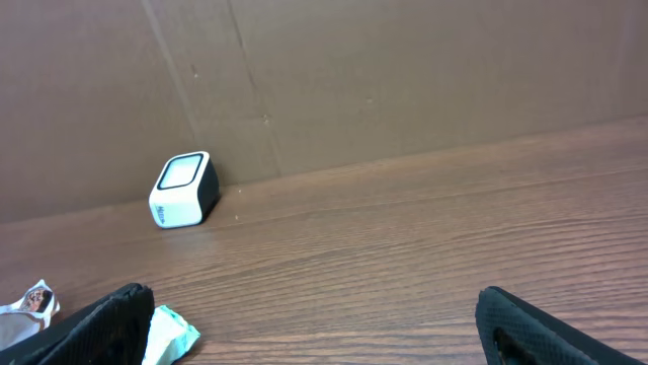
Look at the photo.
Of the spot at (439,198) and the spot at (507,339), the shallower in depth is the spot at (507,339).
Along the camera's viewing axis, the spot at (236,256) is 17.7 inches out.
In this image, the depth of the spot at (512,176) is roughly 18.7 inches.
Measured in 3D, the distance from the spot at (236,256) to the spot at (497,31) is 20.8 inches.
The nearer to the camera, of the spot at (497,31) and the spot at (644,170), is the spot at (644,170).
Seen from the camera, the spot at (609,31) lies at a depth of 20.0 inches.
The real-world distance between the spot at (507,339) and the spot at (644,170) is approximately 19.9 inches.
